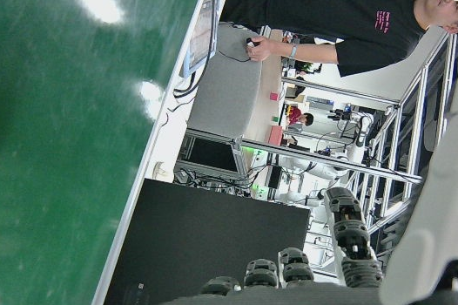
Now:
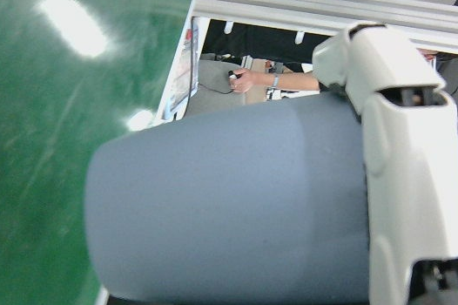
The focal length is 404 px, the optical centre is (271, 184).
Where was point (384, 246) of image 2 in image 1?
on the gripper
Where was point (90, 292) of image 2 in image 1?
[123, 168]
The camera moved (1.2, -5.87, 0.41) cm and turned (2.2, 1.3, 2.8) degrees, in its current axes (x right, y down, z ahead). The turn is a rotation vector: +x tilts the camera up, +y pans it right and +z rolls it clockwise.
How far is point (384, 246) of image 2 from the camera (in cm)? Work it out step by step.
In image 1: it moves with the camera, so can't triangulate
Depth by eye ≈ 8.1 cm
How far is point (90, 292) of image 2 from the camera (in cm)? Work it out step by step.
In image 1: (123, 168)
Lens distortion: small
Without the rotation = (123, 168) rotated by (-2.2, -1.3, -2.8) degrees = (112, 191)
Parallax in y = 191 - 292 = -101 px
Pixels from centre = 191 - 184 = 7 px
Depth = (focal length * move down - pixels from centre * move ahead) / parallax = (404 * (-5.87) - 7 * 0.41) / (-101) = (-2371.48 - 2.87) / (-101) = -2374.35 / (-101) = 23.5 cm
